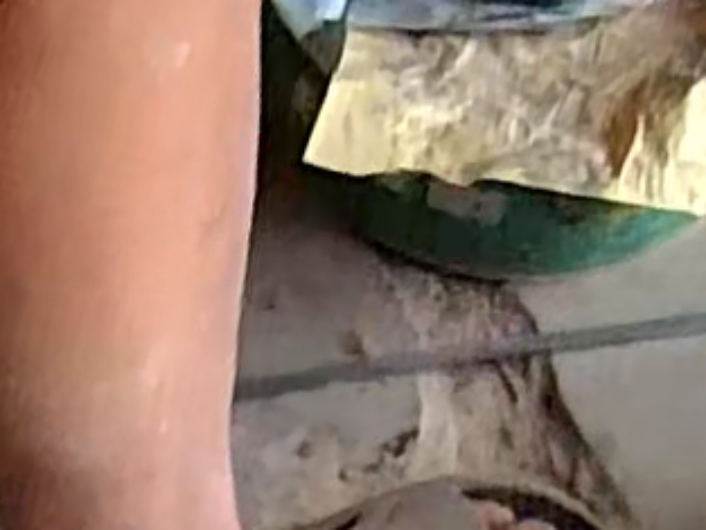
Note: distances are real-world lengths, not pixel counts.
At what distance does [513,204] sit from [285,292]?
4.65 inches

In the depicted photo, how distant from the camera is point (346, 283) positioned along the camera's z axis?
653mm

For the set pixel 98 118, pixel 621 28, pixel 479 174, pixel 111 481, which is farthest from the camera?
pixel 621 28

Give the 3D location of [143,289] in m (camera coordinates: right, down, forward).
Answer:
(-0.054, 0.006, 0.362)

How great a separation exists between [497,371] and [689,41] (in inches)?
6.83

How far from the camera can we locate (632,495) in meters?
0.626

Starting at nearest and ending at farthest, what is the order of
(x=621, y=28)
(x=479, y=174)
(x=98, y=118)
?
1. (x=98, y=118)
2. (x=479, y=174)
3. (x=621, y=28)

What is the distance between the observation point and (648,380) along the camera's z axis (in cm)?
63.9

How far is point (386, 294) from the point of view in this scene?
654mm

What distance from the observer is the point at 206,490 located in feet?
1.404

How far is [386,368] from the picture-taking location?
637 mm

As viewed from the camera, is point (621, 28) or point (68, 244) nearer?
point (68, 244)

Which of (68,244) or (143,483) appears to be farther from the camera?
(143,483)

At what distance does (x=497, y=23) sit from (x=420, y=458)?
0.198m

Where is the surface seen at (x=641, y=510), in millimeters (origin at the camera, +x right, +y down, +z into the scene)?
(129, 109, 622)

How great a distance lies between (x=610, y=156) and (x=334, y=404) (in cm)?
17.4

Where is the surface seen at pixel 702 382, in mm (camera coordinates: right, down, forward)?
(161, 54, 638)

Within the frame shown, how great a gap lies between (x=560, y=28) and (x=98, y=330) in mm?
325

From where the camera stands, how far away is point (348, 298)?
25.64 inches

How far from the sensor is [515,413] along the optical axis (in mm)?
638

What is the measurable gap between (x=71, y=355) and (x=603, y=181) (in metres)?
0.243

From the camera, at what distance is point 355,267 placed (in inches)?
25.79
